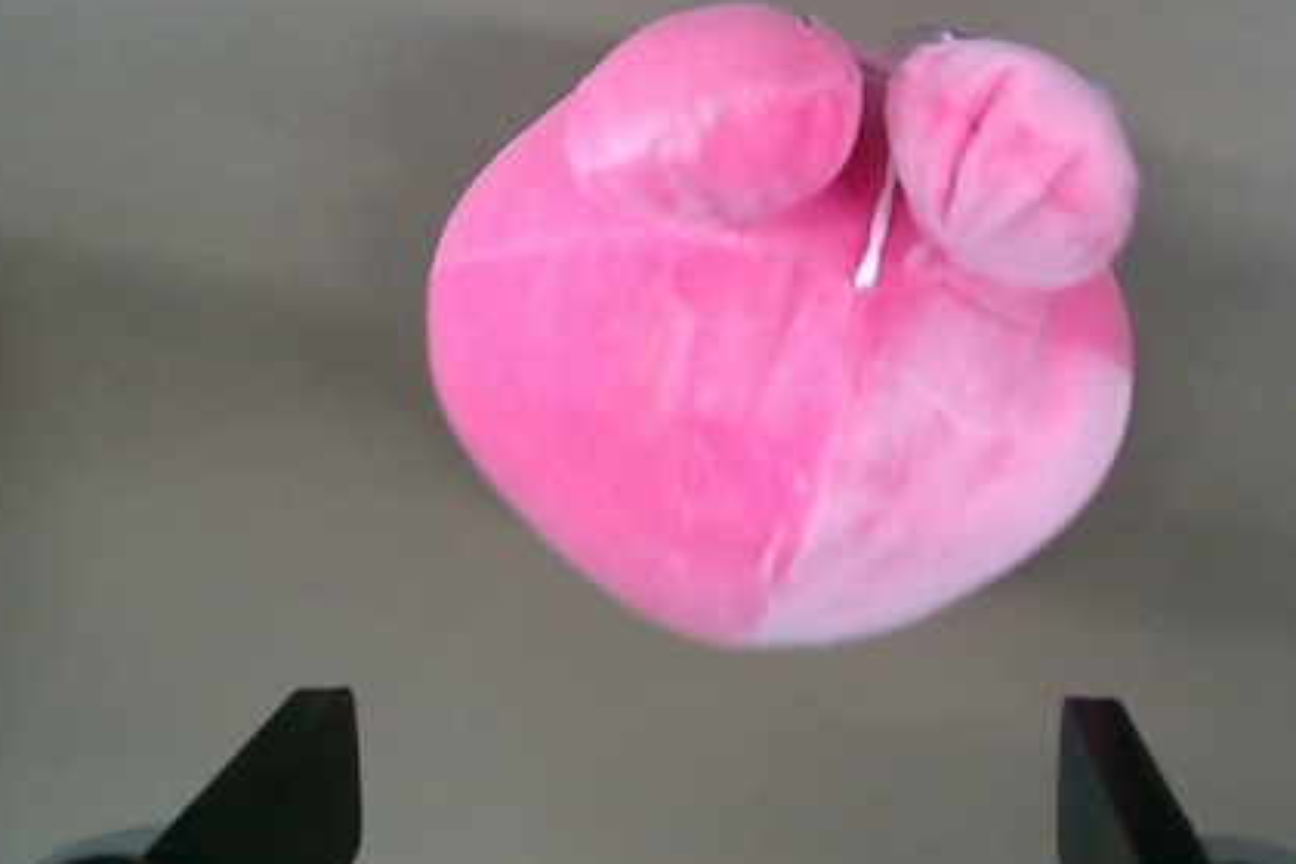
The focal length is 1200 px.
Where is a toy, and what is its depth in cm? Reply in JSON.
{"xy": [782, 350], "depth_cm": 25.2}
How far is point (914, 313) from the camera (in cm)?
25.3
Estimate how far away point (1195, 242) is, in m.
0.386
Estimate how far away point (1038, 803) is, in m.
0.436
